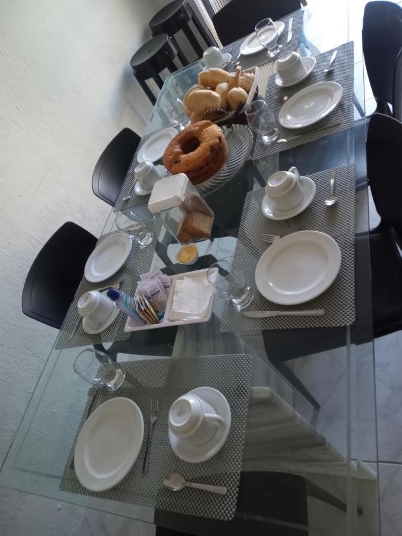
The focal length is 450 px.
Along its longest axis, the white oval plate @ (108,444) measures 9 in.
Measured end to end, the metal fork @ (149,432) is approximately 7 in.
Lengthwise, the metal spoon @ (182,483) comes in at around 5 in.
